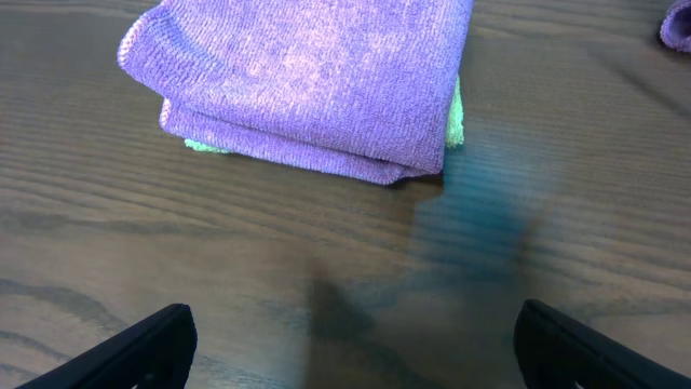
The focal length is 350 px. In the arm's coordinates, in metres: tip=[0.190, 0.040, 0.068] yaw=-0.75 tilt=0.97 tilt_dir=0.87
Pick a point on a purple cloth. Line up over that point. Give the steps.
Purple cloth: at (306, 84)
Spot straight below the gripper: (356, 350)
Error right in the picture ≈ -0.017 m
Error up in the picture ≈ 0.098 m
Picture right, in the arm's axes = (cos(yaw), sin(yaw)) = (cos(-0.75), sin(-0.75)) = (0.732, -0.682)
Picture up, in the arm's axes = (-sin(yaw), cos(yaw)) = (0.682, 0.732)
Move = error right × picture right + error up × picture up = -0.017 × (0.732, -0.682) + 0.098 × (0.682, 0.732) = (0.054, 0.083) m
New position = tip + move = (0.190, 0.040) + (0.054, 0.083) = (0.244, 0.123) m
Length of the move = √(0.054² + 0.083²) = 0.099 m
Lined up before moving (within 0.02 m)? 0.099 ≥ 0.02, so no
